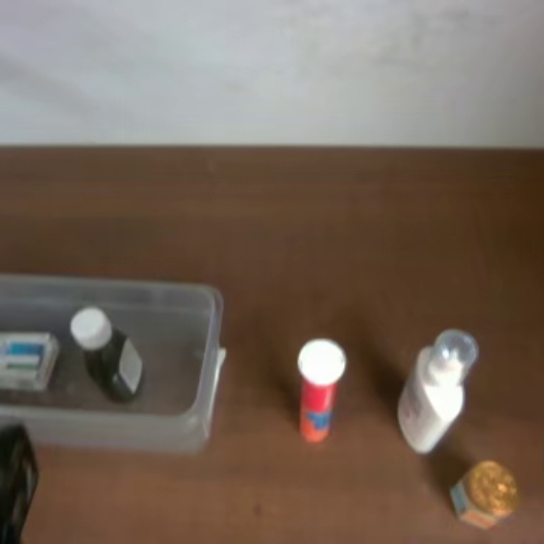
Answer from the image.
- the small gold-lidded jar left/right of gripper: right
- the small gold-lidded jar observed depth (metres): 0.377
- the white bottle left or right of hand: right
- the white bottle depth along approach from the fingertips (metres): 0.234
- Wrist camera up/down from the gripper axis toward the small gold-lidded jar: down
